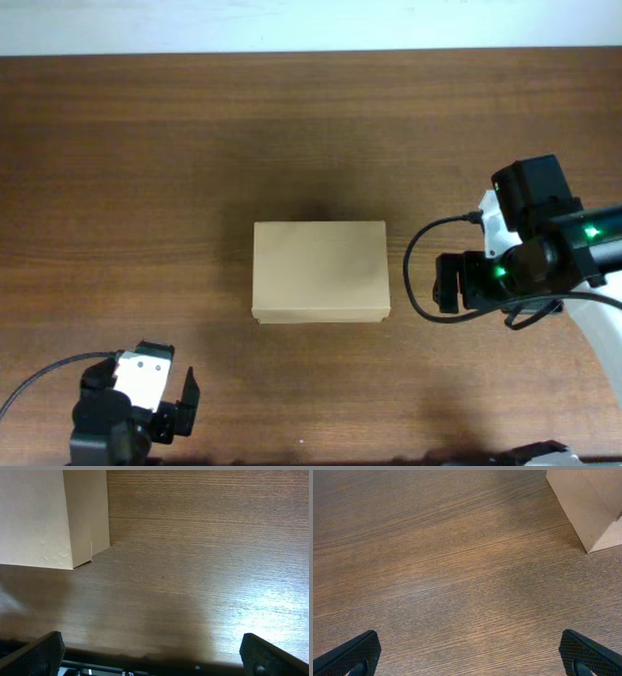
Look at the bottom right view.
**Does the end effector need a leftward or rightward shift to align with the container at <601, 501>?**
right

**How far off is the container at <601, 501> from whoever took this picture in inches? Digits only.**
6.5

